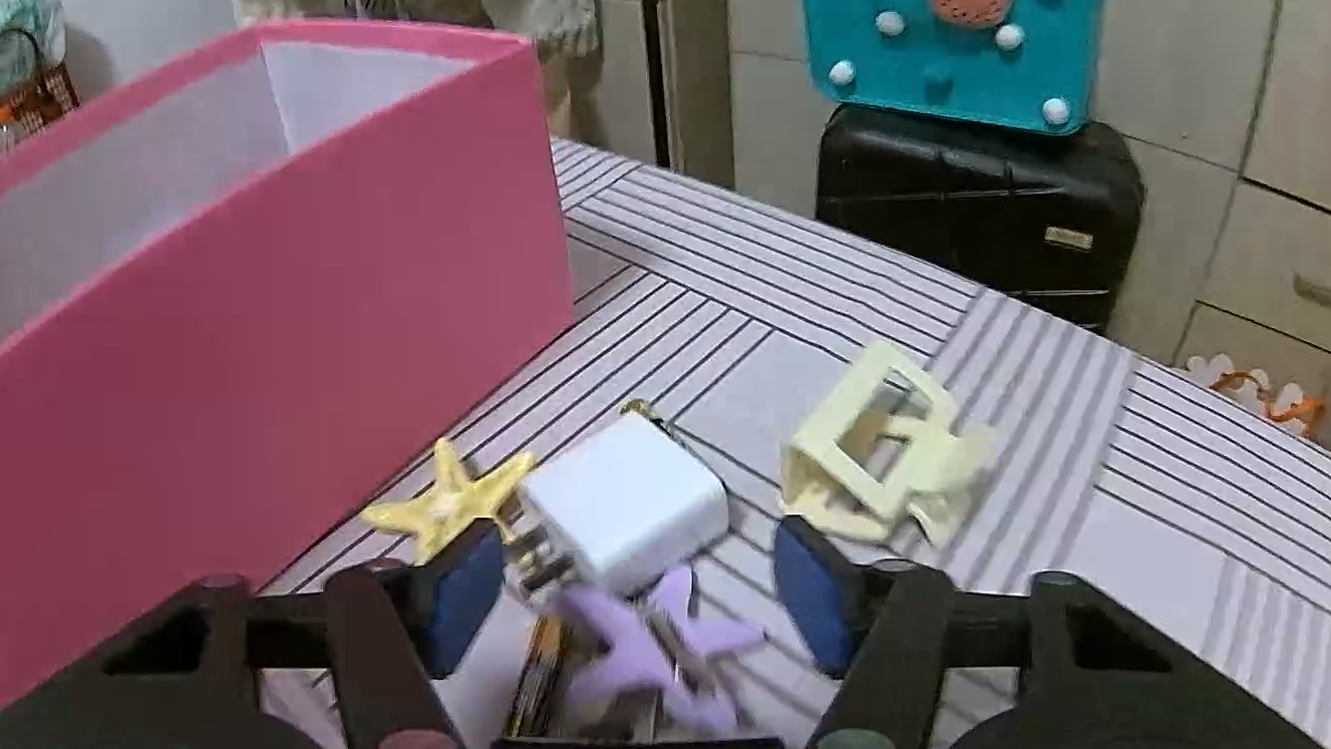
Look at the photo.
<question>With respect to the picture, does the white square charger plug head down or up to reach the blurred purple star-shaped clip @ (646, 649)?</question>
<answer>down</answer>
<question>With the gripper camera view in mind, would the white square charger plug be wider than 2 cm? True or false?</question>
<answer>True</answer>
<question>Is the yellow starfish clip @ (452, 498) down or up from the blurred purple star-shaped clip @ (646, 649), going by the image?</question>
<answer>up</answer>
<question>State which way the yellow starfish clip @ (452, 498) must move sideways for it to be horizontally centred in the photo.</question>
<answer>right</answer>
